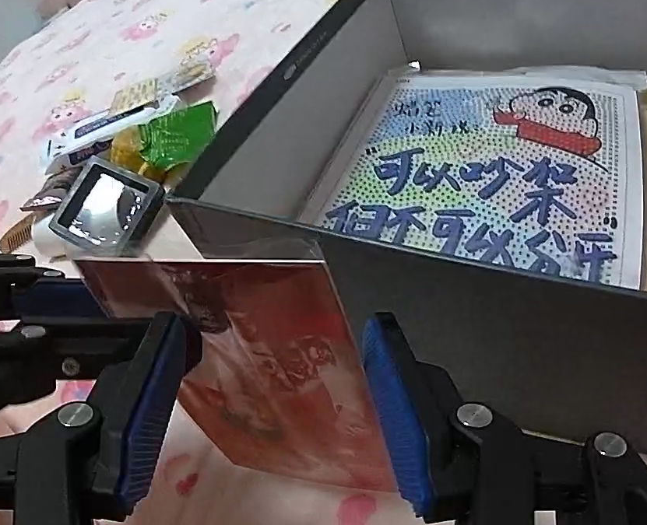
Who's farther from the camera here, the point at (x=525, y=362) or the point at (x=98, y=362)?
point at (x=525, y=362)

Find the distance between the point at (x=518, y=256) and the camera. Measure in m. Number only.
0.193

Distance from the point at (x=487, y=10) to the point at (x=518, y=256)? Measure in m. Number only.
0.182

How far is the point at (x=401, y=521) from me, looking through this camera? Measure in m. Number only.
0.184

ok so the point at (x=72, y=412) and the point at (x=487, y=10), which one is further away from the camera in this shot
point at (x=487, y=10)

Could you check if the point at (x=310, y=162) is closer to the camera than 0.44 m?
Yes.

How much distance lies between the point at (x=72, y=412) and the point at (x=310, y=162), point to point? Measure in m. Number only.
0.199

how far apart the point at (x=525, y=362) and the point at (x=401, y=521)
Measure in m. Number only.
0.092

